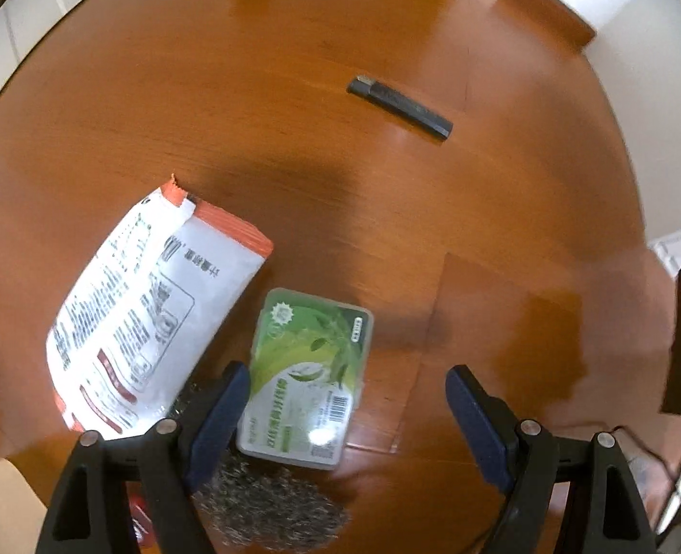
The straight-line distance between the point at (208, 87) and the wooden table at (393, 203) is 150 millimeters.
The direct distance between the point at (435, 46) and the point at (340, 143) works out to 168 millimeters.
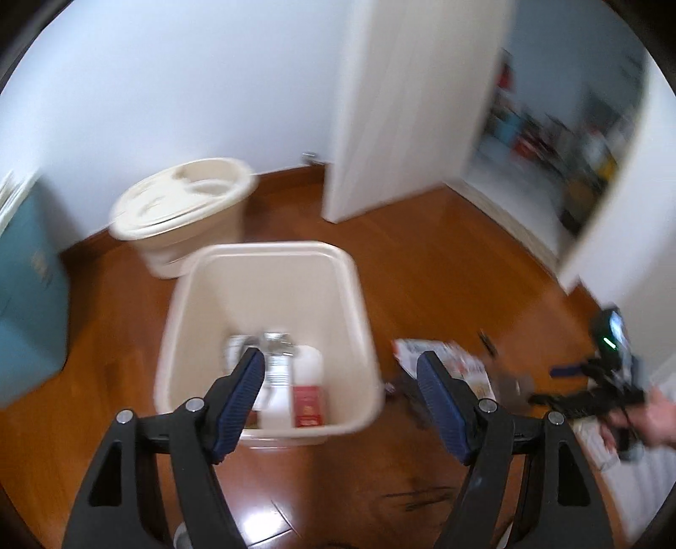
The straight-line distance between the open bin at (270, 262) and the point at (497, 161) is 2539 millimeters.
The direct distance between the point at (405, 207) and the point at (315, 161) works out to 379 millimeters.
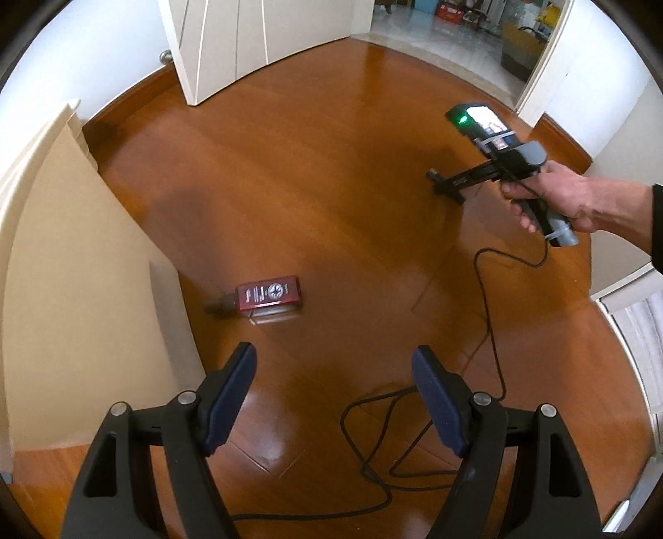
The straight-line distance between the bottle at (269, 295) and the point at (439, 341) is 203 millimeters.
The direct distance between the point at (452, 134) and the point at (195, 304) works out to 571 millimeters.
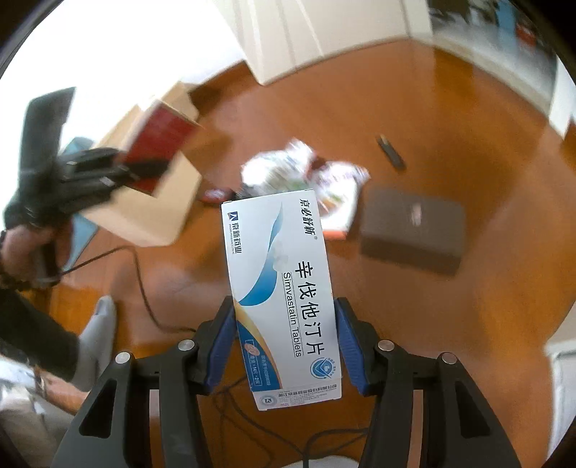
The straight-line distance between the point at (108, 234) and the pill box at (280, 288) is 727 millimeters.
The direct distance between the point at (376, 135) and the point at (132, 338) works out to 602 millimeters.
